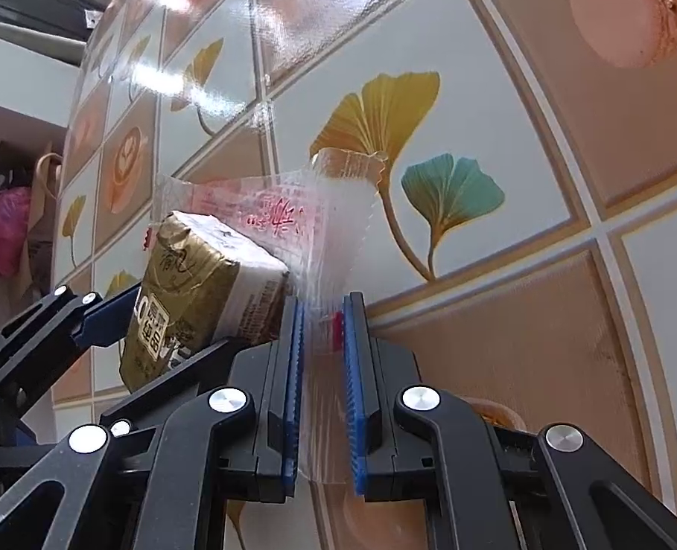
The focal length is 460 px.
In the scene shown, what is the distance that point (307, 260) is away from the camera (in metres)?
0.169

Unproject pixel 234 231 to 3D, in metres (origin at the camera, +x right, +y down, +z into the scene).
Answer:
(-0.046, -0.018, 0.197)

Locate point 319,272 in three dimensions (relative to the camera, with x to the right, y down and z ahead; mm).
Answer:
(-7, -1, 167)

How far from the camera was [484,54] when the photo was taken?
144 mm

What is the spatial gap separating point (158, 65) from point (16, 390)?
0.283m

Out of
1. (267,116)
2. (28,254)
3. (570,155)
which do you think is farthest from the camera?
(28,254)

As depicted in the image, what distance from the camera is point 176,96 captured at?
298 mm

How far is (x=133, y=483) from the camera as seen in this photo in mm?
73

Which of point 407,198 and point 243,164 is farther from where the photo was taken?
point 243,164

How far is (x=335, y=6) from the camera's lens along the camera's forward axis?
0.198 m

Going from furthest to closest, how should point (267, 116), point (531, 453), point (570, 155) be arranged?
point (267, 116) → point (570, 155) → point (531, 453)

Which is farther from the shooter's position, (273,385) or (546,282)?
(546,282)

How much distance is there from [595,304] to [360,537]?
0.121 metres

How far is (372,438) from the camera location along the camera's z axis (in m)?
0.086

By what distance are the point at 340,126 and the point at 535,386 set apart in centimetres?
12.9

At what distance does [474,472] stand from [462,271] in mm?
85

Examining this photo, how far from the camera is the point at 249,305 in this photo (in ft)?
0.554

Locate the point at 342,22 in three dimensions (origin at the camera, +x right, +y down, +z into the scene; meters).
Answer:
(0.002, -0.119, 0.193)

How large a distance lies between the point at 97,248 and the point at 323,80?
0.272m

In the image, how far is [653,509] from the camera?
0.186 feet

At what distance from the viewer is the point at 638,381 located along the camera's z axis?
0.344 feet

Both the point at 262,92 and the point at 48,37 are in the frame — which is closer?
the point at 262,92

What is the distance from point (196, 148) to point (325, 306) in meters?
0.157
